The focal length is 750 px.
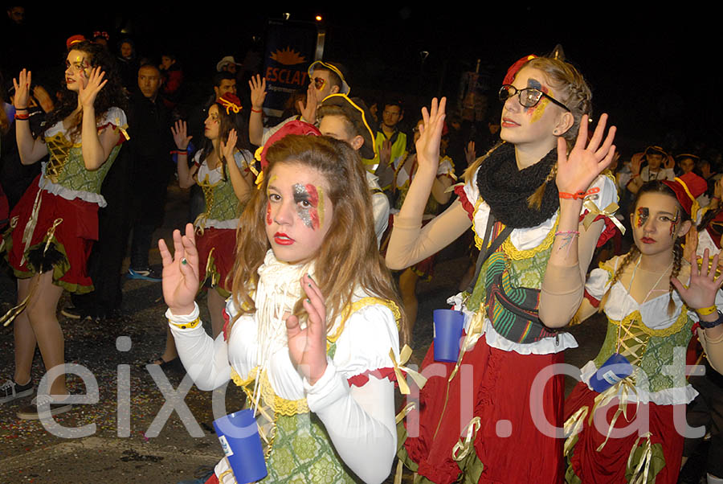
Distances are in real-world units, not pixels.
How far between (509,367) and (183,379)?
312cm

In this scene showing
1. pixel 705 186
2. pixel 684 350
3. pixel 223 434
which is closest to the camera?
pixel 223 434

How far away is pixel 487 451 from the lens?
268cm

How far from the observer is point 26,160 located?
4652 millimetres

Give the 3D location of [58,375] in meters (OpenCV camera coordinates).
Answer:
(-1.81, 0.80, 4.49)

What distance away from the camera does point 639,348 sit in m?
3.63

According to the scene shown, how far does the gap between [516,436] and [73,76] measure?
3.31 meters

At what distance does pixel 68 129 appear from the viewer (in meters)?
4.58

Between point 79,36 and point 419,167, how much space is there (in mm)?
3441

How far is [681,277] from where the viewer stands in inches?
146

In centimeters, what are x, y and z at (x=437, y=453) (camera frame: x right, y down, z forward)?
(28, 77, 275)

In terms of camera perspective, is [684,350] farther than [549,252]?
Yes

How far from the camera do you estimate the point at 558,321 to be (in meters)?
2.42

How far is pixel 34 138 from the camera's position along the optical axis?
16.2 feet

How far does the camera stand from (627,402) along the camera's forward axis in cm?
349

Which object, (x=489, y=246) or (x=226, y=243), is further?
(x=226, y=243)

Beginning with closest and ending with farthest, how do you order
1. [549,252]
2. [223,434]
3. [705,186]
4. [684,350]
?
[223,434], [549,252], [684,350], [705,186]

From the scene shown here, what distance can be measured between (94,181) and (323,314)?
3424 mm

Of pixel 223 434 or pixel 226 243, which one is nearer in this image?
pixel 223 434

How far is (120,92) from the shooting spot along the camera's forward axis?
477 cm

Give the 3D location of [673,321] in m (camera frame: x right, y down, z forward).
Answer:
(1.52, 0.38, 3.65)

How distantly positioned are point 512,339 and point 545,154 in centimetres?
69

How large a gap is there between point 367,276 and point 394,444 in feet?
1.62
